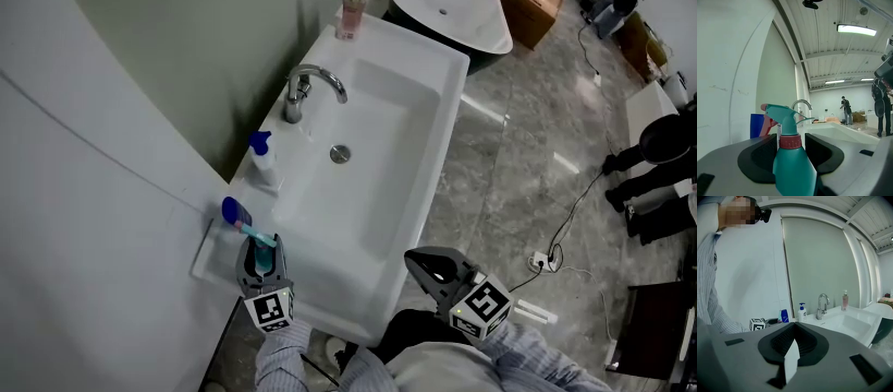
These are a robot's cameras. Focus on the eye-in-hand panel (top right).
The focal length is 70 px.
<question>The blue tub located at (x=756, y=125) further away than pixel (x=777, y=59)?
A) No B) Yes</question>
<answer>A)</answer>
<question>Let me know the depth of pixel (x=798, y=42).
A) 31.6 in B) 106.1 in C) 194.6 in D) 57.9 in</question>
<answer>D)</answer>
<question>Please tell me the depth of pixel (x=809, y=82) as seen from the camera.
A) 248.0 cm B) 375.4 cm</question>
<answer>B)</answer>
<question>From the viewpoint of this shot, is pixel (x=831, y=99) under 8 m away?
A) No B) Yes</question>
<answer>B)</answer>
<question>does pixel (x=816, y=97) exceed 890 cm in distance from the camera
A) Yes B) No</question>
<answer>B)</answer>
